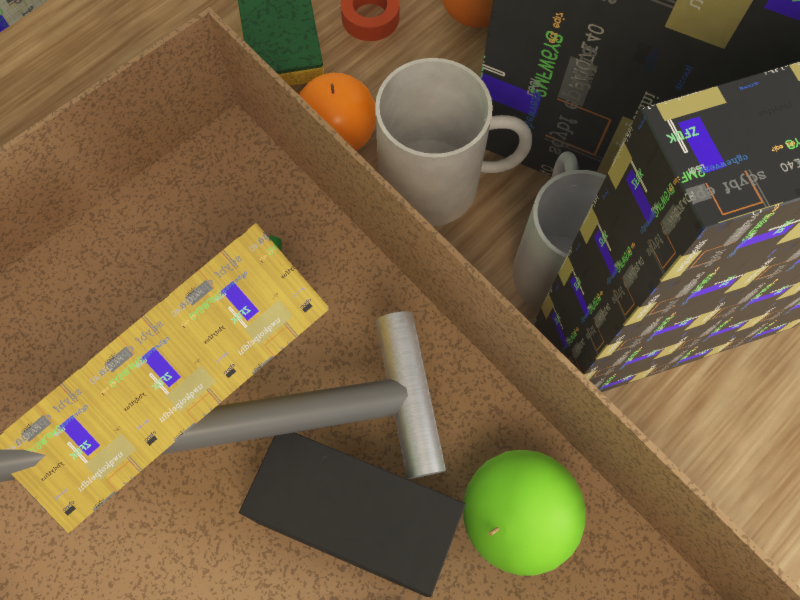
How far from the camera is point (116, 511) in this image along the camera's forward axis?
58.5 cm

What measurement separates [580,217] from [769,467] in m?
0.238

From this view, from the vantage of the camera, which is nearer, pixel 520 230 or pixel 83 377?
pixel 83 377

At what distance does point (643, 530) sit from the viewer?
58.2cm

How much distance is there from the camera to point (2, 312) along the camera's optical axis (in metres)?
0.640

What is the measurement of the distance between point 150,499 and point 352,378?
0.174 m

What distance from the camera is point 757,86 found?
0.345 metres

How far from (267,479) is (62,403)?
134 mm

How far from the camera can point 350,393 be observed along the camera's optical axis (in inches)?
20.48

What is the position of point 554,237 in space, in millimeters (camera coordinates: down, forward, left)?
(-52, 664, -129)

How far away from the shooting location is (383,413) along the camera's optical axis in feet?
1.729

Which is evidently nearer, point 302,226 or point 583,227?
point 583,227

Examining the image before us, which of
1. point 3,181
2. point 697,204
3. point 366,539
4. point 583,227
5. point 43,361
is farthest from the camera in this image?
point 43,361

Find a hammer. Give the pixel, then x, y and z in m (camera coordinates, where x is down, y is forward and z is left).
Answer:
[322, 409], at (0.071, 0.511, 0.050)

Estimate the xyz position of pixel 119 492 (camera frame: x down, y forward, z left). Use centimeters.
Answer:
(14.3, 59.0, 20.8)

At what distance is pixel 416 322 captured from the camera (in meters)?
0.638

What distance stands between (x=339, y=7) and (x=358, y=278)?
280 millimetres

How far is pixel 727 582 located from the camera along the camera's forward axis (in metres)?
0.535
